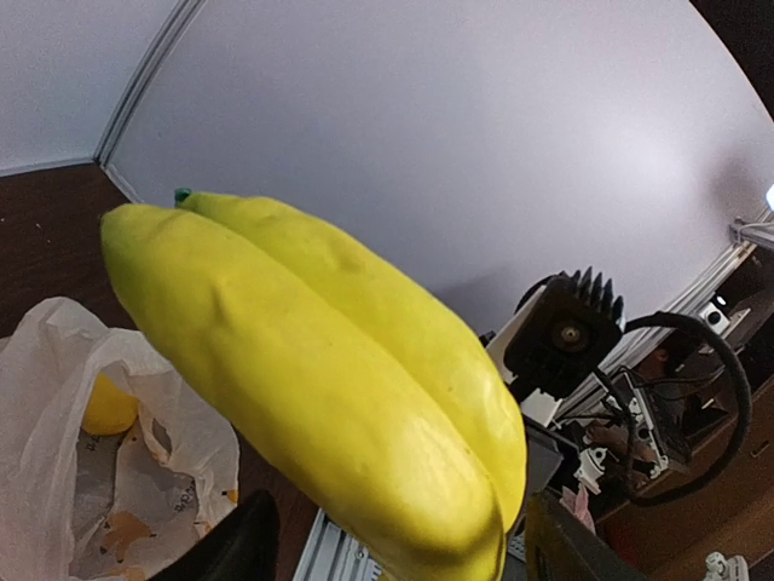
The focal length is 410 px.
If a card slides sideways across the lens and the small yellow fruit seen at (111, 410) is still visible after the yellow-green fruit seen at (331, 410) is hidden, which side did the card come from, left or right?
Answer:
Right.
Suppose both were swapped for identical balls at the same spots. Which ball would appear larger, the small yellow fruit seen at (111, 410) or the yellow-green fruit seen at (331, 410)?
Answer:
The yellow-green fruit.
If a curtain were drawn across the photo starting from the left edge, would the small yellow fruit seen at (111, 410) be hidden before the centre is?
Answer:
Yes.
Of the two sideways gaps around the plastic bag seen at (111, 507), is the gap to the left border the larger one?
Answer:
No.
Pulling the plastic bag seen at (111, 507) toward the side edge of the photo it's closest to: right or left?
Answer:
Left.
